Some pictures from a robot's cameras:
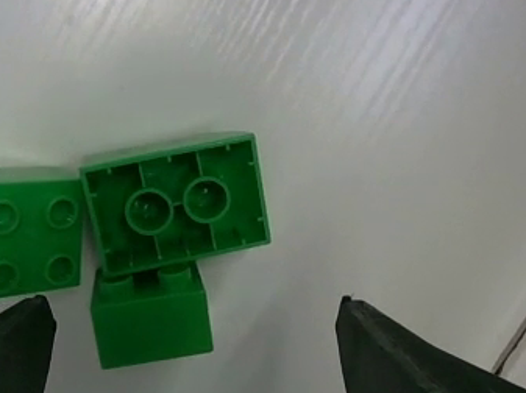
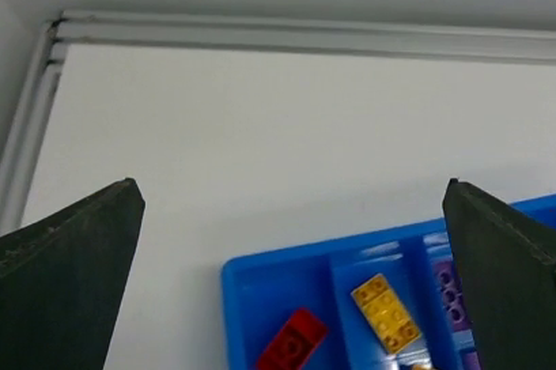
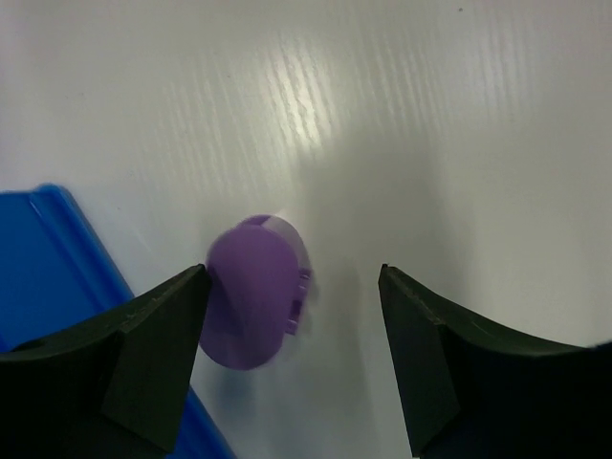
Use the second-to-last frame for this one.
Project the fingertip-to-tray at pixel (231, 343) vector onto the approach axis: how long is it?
About 2.1 inches.

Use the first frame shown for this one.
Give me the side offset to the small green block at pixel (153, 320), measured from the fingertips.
Something like 0.4 inches left.

